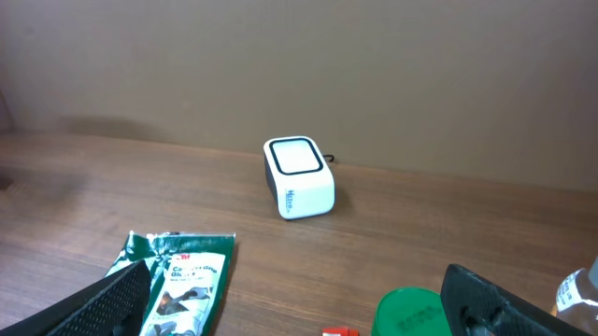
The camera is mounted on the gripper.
From the tips of the fingers, how far is it to the green packet? (Unit: centimetres) A rough figure will do. Answer: 30
